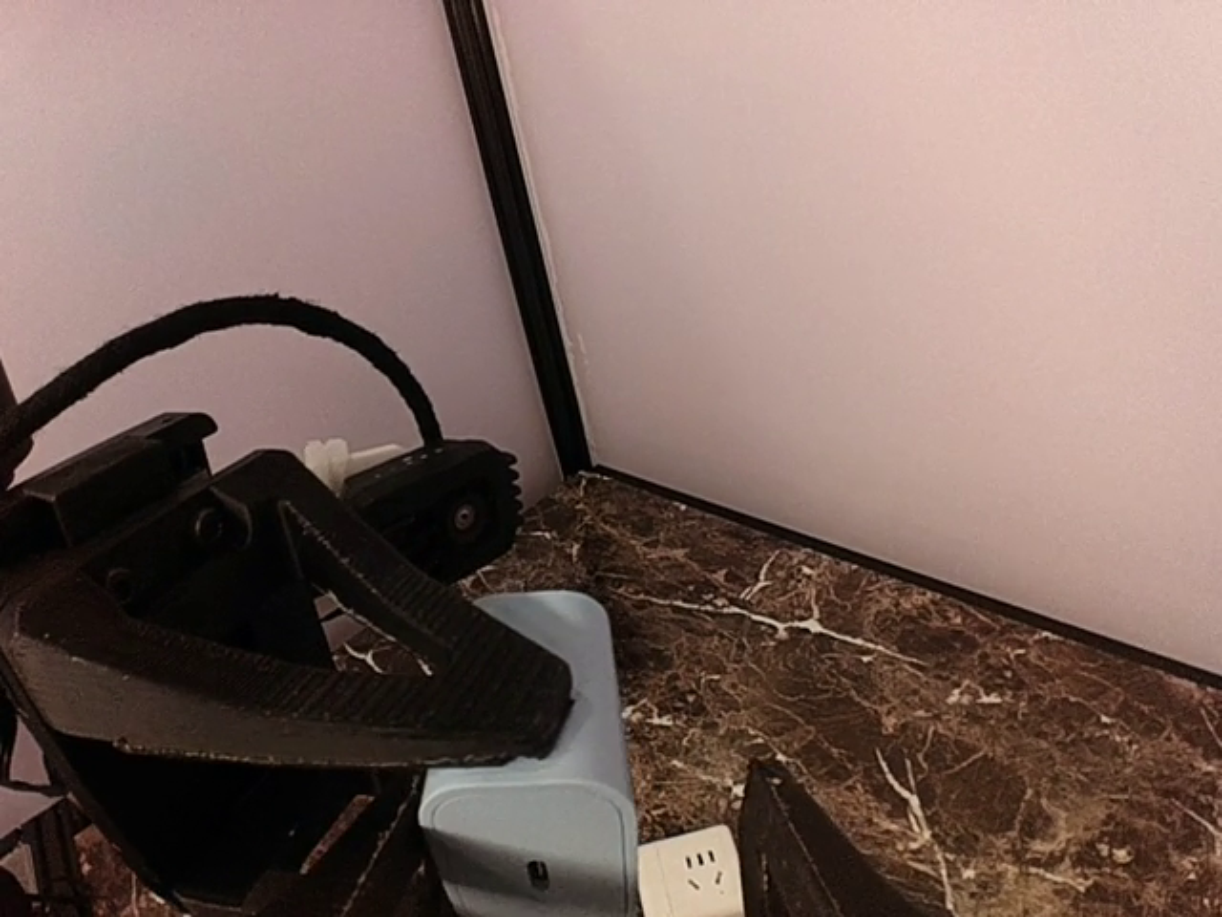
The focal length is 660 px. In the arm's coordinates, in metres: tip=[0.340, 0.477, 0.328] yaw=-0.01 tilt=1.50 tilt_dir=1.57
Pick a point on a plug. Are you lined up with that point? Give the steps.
Plug: at (690, 870)
Going straight down, the gripper lands at: (595, 792)
Error right in the image ≈ 0.001 m
Error up in the image ≈ 0.098 m, ignoring height (the point only appears below the landing spot because of the viewpoint)
Image right, in the arm's axes = (cos(yaw), sin(yaw)) = (cos(-0.01), sin(-0.01)) = (1.000, -0.010)
Image up, in the arm's axes = (-sin(yaw), cos(yaw)) = (0.010, 1.000)
Move = error right · image right + error up · image up = 0.001 · (1.000, -0.010) + 0.098 · (0.010, 1.000) = (0.002, 0.098) m
Target = tip + move = (0.340, 0.477) + (0.002, 0.098) = (0.342, 0.575) m
Distance to move = √(0.002² + 0.098²) = 0.098 m
Lined up (within 0.02 m)? 0.098 ≥ 0.02, so no
